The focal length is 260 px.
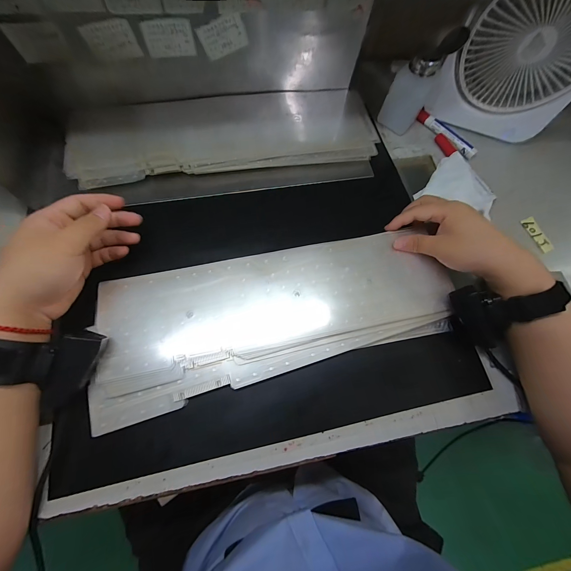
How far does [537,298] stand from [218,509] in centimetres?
50.6

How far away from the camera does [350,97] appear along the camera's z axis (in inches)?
16.81

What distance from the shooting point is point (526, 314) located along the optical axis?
270 millimetres

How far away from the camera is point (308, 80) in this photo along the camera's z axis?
0.409m

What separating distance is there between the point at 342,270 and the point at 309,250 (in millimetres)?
49

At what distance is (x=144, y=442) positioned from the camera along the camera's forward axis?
261mm

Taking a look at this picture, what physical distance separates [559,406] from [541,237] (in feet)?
0.796

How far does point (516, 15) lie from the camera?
32.6 centimetres

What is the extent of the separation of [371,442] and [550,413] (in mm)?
198

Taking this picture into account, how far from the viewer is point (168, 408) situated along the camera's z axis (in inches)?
10.63

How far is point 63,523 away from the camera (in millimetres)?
467

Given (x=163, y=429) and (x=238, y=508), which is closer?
(x=163, y=429)

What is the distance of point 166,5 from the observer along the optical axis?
1.006 ft

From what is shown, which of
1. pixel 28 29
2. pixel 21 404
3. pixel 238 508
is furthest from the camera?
pixel 238 508

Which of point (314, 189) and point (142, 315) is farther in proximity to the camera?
point (314, 189)

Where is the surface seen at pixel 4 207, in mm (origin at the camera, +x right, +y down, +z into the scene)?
(-382, -106, 353)

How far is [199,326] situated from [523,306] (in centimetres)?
34.6

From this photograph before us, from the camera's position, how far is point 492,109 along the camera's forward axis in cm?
41.4

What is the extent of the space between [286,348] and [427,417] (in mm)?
177

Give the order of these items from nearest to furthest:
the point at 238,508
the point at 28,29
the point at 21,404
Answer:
the point at 21,404
the point at 28,29
the point at 238,508

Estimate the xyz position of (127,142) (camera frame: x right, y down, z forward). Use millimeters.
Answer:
(-229, -207, 377)

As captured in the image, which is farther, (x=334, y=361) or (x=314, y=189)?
(x=314, y=189)

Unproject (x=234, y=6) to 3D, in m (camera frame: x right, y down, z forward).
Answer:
(-0.063, -0.340, 0.318)
